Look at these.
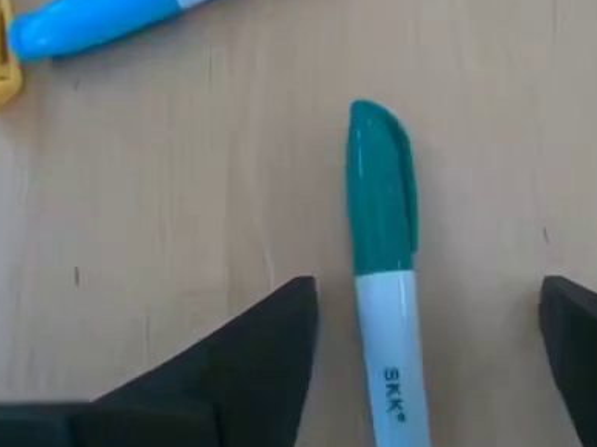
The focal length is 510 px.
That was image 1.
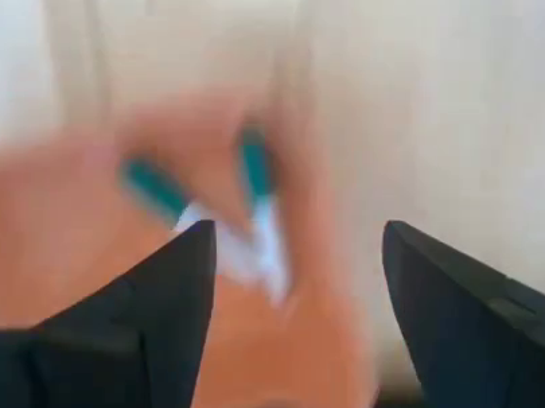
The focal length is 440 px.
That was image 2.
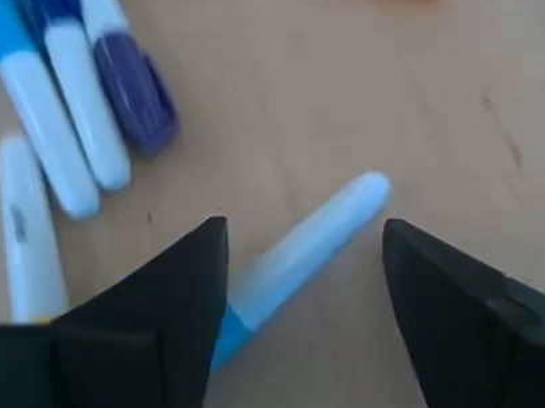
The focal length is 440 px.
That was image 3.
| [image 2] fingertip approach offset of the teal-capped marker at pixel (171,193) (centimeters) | 10.2 |
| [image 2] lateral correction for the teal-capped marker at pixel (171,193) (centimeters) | left 5.6 |
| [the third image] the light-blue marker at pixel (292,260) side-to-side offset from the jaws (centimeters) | left 0.4 |
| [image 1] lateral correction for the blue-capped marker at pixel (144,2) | left |
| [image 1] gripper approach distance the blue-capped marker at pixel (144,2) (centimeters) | 2.6 |
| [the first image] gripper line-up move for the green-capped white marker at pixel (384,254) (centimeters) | left 0.8; up 1.5 |
